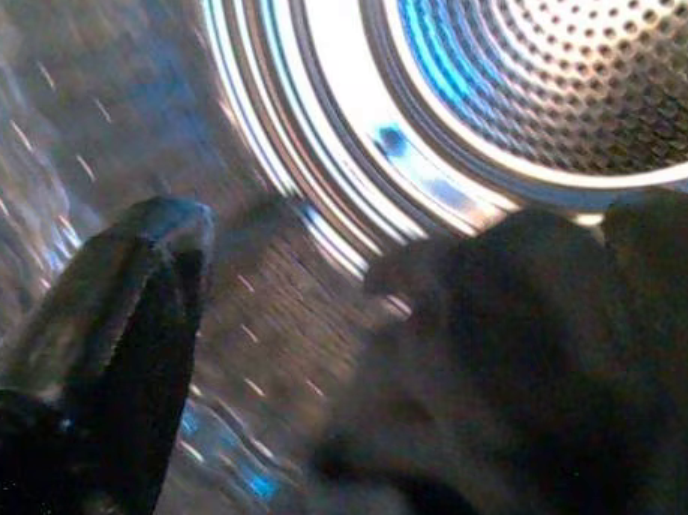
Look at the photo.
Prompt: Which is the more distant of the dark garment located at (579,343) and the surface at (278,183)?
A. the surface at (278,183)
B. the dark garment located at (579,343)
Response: A

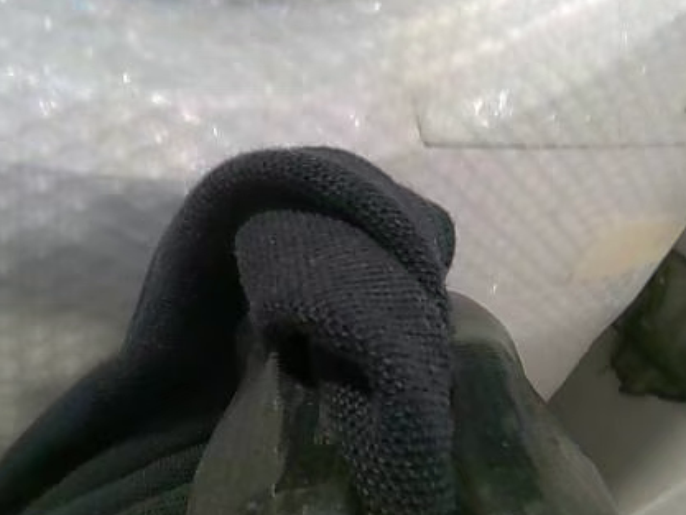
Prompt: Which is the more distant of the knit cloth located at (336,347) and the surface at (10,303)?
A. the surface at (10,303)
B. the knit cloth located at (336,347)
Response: A

